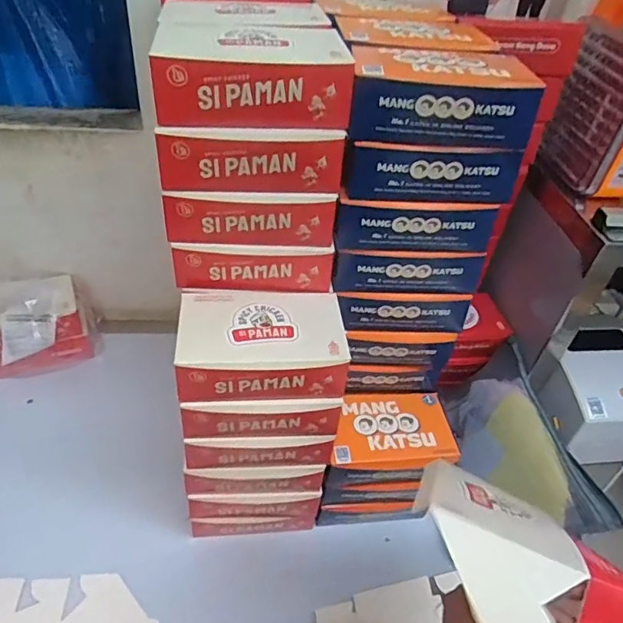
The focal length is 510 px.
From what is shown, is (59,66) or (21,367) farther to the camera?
(59,66)

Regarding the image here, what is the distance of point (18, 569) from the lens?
2.782 ft

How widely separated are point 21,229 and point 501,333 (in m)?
0.845

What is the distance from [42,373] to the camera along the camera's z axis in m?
0.910

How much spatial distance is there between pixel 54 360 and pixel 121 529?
33.3 centimetres

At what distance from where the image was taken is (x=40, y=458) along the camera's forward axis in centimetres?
89.9

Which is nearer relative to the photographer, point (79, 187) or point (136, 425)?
point (79, 187)

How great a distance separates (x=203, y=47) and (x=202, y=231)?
0.570ft

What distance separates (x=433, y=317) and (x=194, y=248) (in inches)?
11.91

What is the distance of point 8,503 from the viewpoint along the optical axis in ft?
2.827

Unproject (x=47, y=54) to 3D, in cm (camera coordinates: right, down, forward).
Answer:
(-49.7, -48.2, 96.5)

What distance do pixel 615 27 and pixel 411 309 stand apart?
1.610 feet

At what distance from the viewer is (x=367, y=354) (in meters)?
0.682

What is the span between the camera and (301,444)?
1.980 ft

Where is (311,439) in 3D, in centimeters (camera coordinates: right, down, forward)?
(0.0, 15.0, 60.3)

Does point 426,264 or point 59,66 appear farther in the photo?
point 59,66

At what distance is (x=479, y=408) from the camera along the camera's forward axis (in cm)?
82.0

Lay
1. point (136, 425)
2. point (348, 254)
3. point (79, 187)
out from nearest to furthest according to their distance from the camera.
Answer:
1. point (348, 254)
2. point (79, 187)
3. point (136, 425)

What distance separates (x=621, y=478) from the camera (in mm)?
866

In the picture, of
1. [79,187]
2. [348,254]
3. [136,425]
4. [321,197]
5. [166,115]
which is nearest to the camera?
[166,115]

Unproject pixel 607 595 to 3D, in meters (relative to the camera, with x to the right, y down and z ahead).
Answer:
(0.192, 0.184, 0.333)

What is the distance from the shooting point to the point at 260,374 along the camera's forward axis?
520 mm

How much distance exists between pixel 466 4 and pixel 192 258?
0.542m
